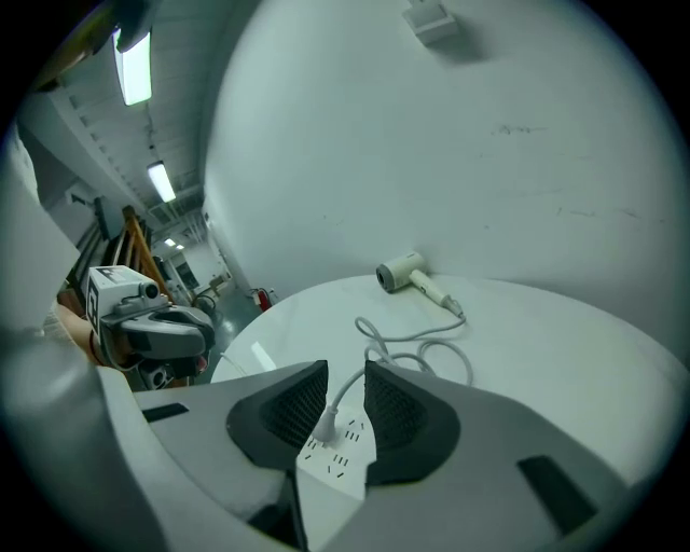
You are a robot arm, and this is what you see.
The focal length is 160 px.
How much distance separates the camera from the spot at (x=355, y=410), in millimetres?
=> Roughly 183 mm.
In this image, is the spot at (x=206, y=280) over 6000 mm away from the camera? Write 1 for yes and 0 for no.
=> 0
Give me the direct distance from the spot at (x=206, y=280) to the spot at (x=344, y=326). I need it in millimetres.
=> Roughly 4799 mm.
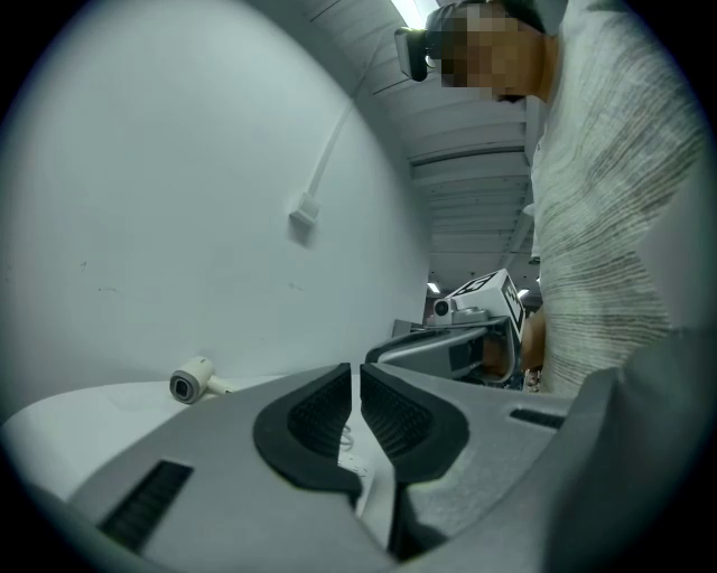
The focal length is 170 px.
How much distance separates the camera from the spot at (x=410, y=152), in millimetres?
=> Roughly 1355 mm.
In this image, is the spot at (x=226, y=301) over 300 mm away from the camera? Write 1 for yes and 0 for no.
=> 1
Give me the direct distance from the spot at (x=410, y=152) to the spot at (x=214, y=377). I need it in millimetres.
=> Roughly 2026 mm.
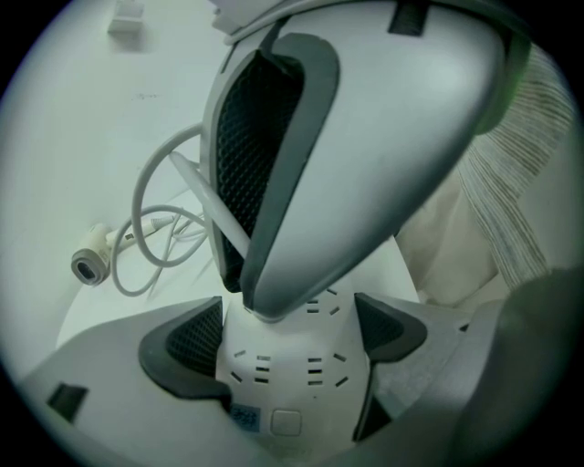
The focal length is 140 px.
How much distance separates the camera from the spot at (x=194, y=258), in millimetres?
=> Roughly 153 mm.
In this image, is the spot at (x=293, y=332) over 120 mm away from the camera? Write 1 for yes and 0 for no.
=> 0
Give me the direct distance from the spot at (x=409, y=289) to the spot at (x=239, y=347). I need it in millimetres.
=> Roughly 147 mm.
